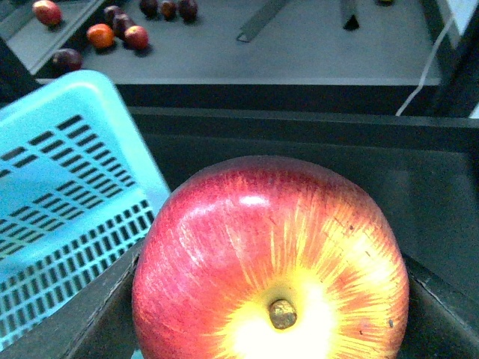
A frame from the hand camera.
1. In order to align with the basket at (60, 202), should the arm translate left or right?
left
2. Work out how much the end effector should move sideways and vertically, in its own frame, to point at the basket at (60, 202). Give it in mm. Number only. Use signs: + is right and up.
(-224, -128)
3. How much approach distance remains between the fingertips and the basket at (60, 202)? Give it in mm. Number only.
220
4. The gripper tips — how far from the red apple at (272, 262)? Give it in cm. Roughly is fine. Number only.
4
